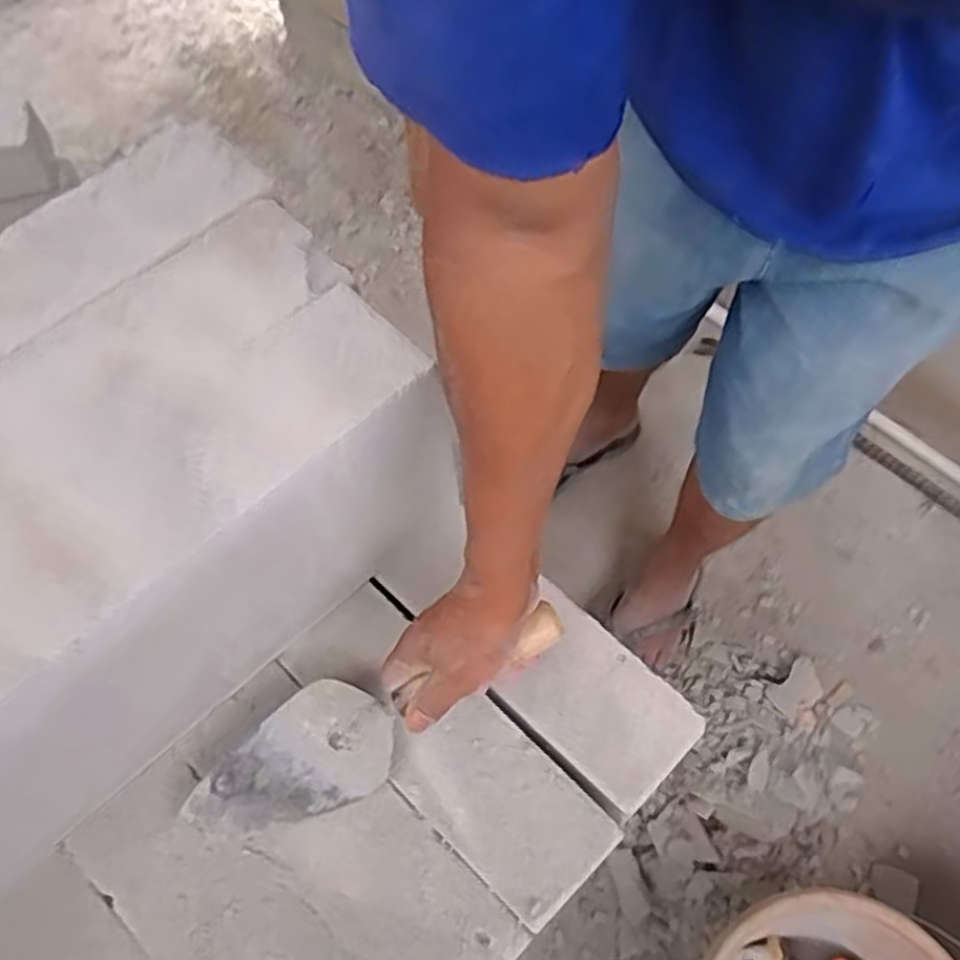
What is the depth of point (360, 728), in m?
0.58
